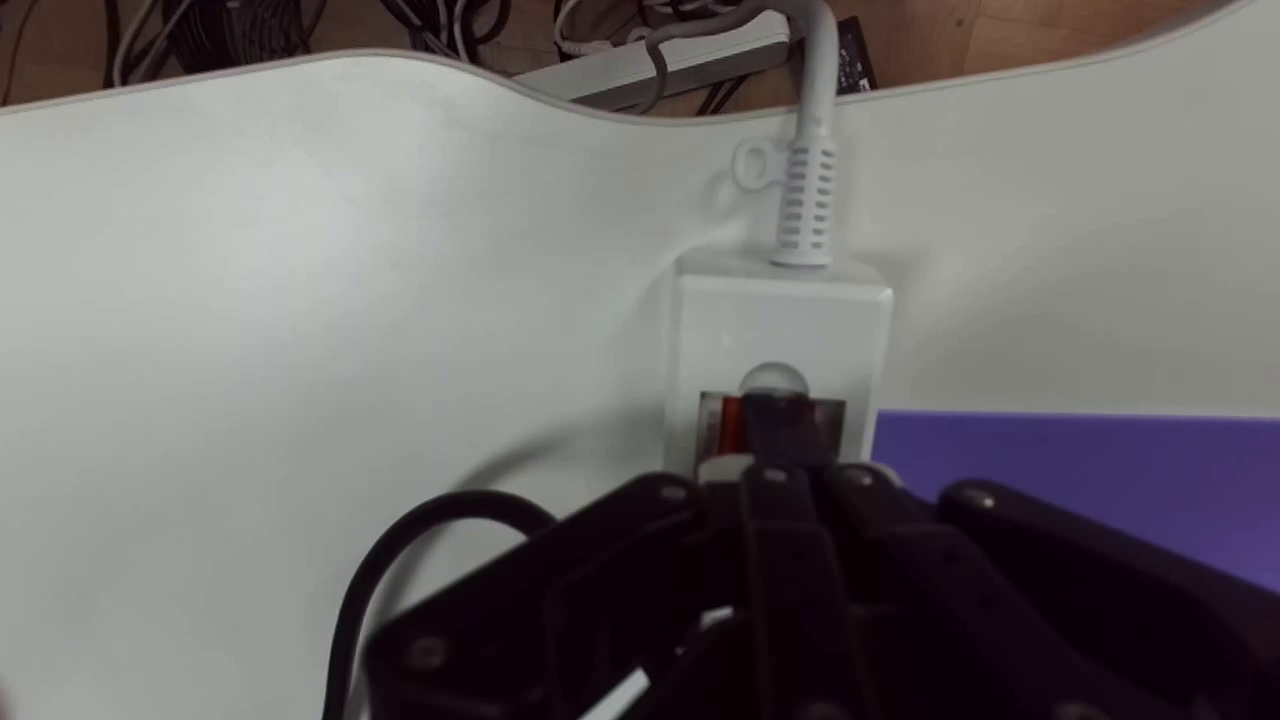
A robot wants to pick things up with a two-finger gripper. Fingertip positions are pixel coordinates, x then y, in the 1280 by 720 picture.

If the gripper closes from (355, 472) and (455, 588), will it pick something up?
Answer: Yes

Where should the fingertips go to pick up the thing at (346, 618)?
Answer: [[343, 468], [463, 592]]

